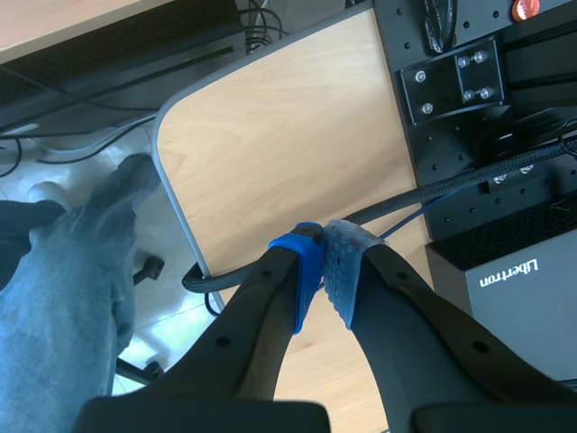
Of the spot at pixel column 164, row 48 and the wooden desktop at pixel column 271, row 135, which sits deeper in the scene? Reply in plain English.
The spot at pixel column 164, row 48 is farther.
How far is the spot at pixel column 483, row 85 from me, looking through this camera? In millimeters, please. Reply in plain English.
That's 300 mm.
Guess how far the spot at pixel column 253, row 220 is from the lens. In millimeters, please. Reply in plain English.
It's roughly 359 mm from the lens.
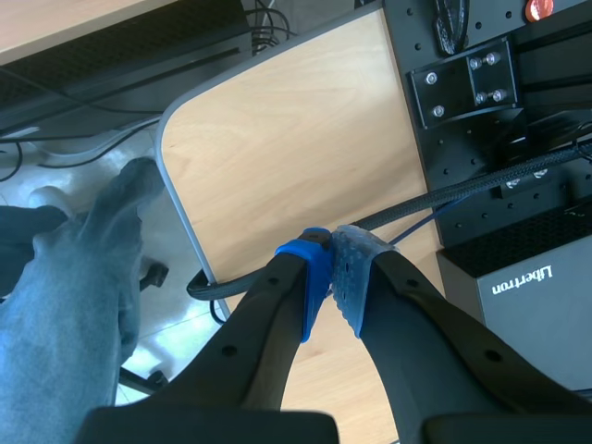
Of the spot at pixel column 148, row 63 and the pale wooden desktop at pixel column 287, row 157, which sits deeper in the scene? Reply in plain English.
The spot at pixel column 148, row 63 is farther.
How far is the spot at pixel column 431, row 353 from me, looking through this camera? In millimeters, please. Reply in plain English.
That's 76 mm.
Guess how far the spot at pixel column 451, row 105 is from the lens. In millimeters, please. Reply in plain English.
It's roughly 330 mm from the lens.
